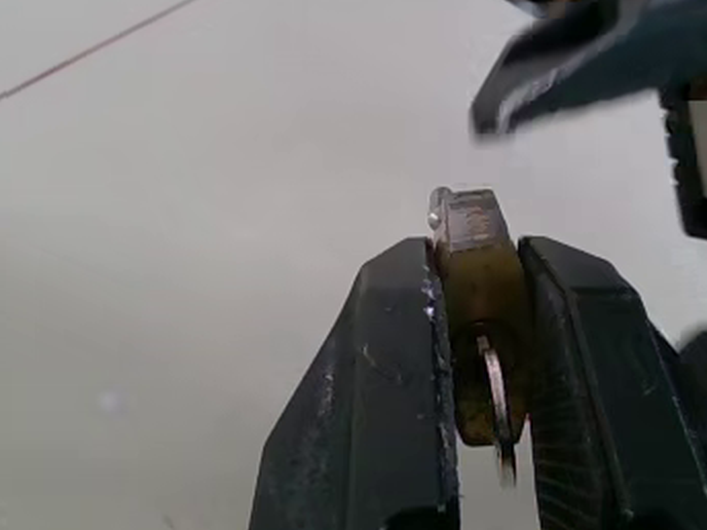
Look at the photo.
range offset the spot at x=118, y=422 behind the spot at x=492, y=424 - 12.4 cm
range offset the spot at x=46, y=60 behind the brass padlock at x=477, y=292 - 22.7 cm
range offset the spot at x=660, y=17 behind the spot at x=607, y=403 - 3.9 cm
range offset the spot at x=393, y=255 behind the spot at x=270, y=452 - 2.4 cm
d(the spot at x=660, y=17, the brass padlock at x=477, y=292) - 4.8 cm
dist the spot at x=607, y=403 to the spot at x=46, y=60 - 30.2 cm
distance between the spot at x=118, y=422 and the spot at x=393, y=255 - 13.9 cm
